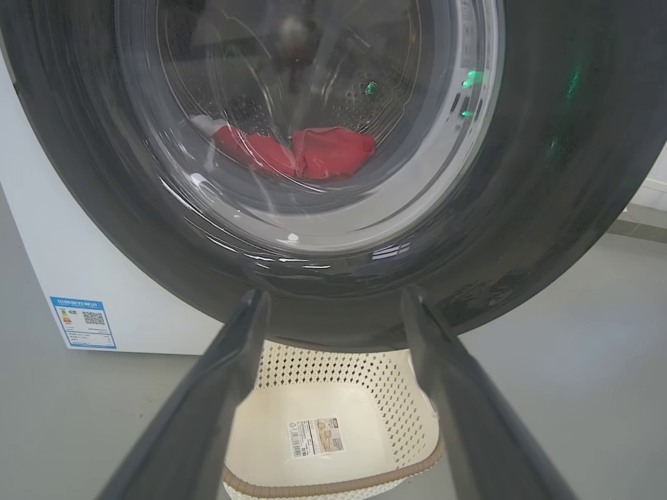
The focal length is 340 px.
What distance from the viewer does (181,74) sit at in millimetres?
381

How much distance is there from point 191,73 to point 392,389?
1.719ft

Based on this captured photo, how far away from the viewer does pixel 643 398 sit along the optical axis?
767 millimetres

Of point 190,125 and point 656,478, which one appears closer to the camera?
point 190,125

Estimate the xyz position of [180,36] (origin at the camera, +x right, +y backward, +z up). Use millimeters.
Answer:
(-160, -360, 225)

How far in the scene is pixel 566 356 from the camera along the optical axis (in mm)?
823

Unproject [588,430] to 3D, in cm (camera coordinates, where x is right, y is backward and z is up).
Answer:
(52.6, -66.0, -37.2)

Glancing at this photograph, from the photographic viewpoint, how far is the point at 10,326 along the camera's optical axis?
0.520 m

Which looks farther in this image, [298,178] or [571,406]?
[571,406]

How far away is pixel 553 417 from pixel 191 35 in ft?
2.910

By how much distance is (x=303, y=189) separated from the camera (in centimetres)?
44.4

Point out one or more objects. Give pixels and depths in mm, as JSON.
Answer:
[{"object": "clothes", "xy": [300, 152], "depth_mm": 458}]

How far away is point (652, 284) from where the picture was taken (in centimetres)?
121.4

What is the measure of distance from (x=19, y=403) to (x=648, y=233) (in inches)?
83.43

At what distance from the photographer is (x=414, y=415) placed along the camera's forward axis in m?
0.487

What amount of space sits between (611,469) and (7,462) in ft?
3.179

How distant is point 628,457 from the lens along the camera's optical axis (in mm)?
628

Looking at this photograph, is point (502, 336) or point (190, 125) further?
point (502, 336)
